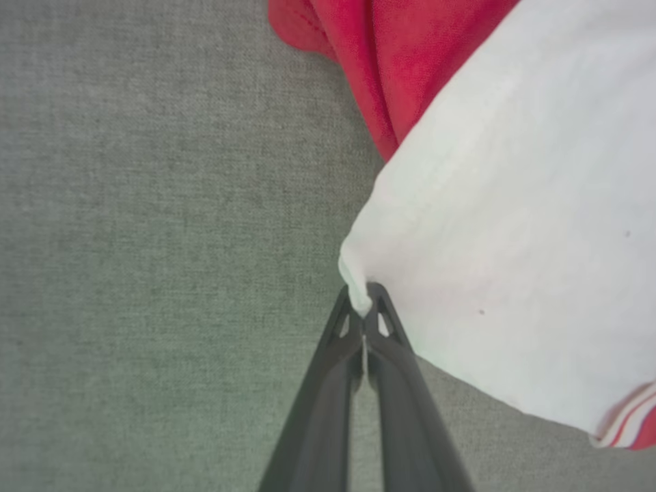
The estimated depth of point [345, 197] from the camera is 0.117m.
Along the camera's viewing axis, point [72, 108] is 0.109m out.
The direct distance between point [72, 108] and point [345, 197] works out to 0.090m.
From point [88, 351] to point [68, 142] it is 0.069m.
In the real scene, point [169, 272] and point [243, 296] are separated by 0.025m, point to point.
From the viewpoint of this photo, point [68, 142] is 0.110m away.
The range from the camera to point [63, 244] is 0.114m.
